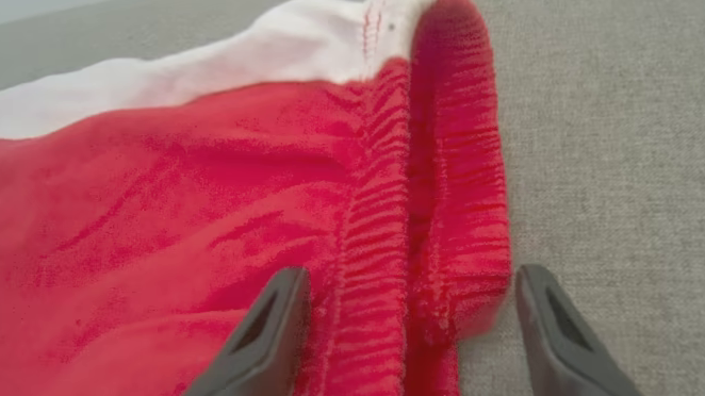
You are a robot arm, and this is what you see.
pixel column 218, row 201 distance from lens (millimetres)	140
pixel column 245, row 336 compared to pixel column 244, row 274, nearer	pixel column 245, row 336
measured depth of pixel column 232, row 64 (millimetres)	152
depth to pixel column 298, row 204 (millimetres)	125
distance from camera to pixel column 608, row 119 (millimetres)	142
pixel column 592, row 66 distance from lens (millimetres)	161
